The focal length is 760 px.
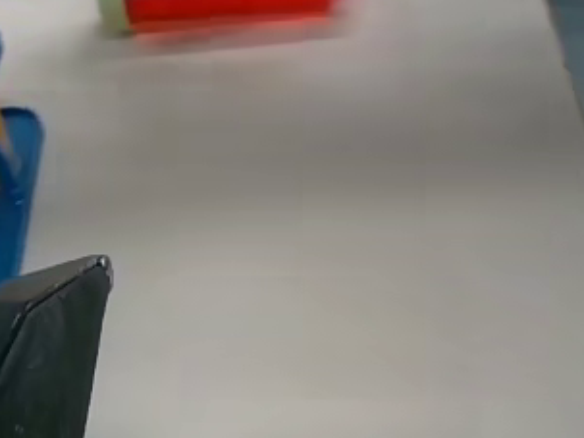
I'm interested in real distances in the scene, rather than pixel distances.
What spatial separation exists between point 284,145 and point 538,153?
8.9 centimetres

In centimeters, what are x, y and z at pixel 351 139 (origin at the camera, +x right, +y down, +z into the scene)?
(2.1, -2.8, 27.5)

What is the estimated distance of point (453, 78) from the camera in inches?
11.63

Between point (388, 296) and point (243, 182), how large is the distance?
0.234 feet

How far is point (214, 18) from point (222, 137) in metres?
0.08

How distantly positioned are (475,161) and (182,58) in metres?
0.14

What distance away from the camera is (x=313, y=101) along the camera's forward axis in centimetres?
29.3

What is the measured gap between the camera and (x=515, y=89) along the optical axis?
286mm

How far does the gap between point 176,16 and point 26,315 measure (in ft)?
0.91

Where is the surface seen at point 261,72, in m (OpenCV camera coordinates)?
(-0.013, -0.059, 0.311)

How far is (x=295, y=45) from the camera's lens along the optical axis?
322mm

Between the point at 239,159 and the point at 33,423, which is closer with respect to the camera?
the point at 33,423

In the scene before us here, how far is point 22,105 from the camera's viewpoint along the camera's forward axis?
0.31 metres

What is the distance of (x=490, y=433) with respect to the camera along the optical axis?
185mm

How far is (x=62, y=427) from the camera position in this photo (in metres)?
0.08

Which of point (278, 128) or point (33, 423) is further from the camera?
point (278, 128)

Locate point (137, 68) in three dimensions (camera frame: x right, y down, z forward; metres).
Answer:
(-0.065, -0.063, 0.322)

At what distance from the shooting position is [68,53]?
1.102 ft

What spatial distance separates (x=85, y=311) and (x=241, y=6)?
10.18 inches

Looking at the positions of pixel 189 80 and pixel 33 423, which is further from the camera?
pixel 189 80

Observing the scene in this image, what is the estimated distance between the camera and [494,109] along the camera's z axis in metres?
0.28
